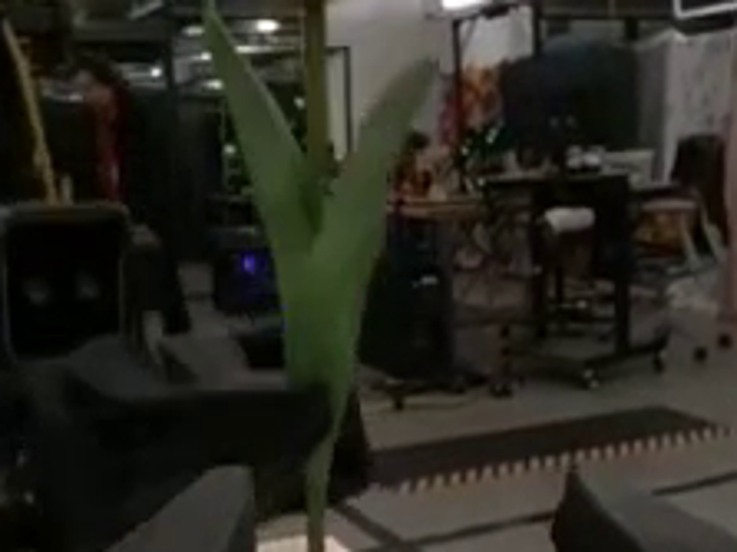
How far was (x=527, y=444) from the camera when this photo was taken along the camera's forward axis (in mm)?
3747

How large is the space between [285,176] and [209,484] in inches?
6.01

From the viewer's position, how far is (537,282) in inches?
188.19

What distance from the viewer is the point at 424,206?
15.834ft

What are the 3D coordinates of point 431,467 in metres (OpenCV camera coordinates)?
(0.203, 0.640, 3.552)

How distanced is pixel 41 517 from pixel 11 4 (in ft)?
3.593

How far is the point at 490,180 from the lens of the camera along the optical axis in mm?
4754

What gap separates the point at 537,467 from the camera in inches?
138.14

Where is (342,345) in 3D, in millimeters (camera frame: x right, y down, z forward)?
(-6, 16, 246)

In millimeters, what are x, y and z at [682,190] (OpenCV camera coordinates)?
(1390, -377, 4865)

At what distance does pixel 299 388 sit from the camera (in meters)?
0.248

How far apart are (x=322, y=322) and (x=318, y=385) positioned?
0.016 m

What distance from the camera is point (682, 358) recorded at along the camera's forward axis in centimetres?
481.4

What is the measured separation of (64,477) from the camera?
26.0cm

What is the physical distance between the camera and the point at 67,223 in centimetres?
32.0
